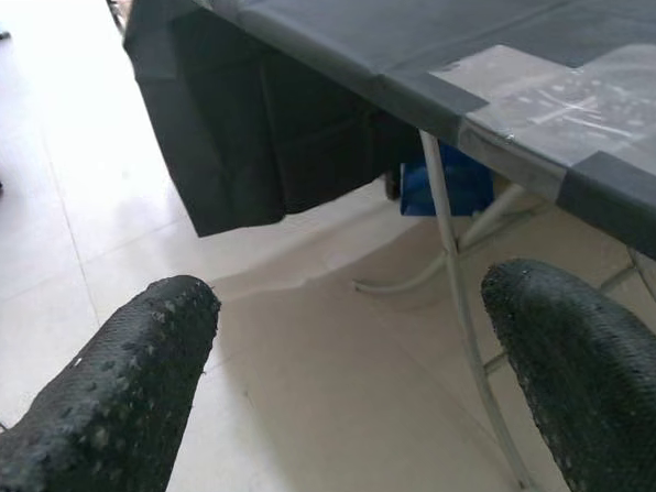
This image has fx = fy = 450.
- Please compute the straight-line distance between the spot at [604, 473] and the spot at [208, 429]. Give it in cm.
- Straight line: 82.7 centimeters.
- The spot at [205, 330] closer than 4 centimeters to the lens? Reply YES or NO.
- NO
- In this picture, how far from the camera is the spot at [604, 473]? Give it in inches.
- Roughly 2.5 inches from the viewpoint.
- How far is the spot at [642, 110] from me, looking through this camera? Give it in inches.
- 7.8 inches.
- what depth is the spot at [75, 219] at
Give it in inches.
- Its depth is about 51.2 inches.
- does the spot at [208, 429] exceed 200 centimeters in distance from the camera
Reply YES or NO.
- NO
